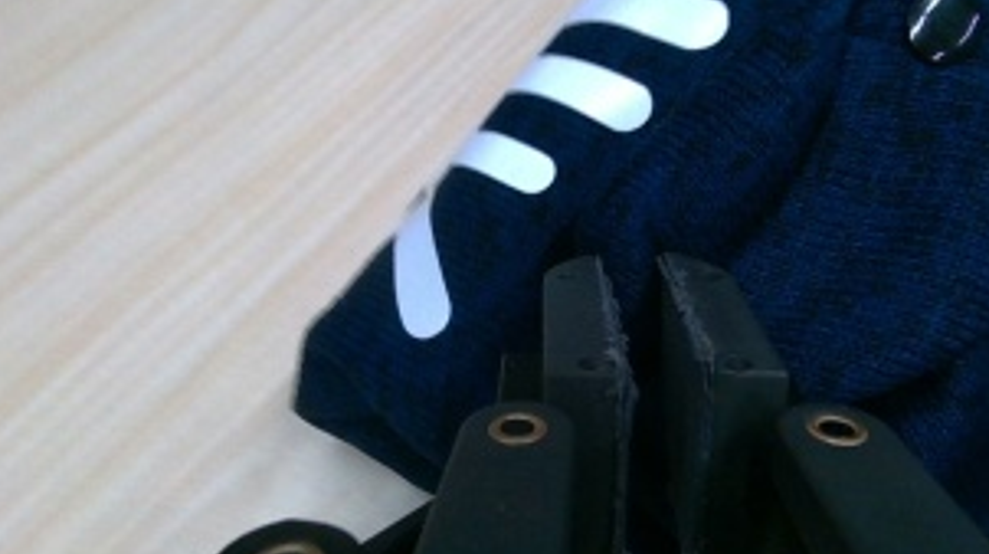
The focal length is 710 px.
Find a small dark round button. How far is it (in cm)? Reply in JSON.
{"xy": [944, 18], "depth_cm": 11.6}
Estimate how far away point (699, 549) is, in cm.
8.1
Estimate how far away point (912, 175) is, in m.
0.10
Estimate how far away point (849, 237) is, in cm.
9.9
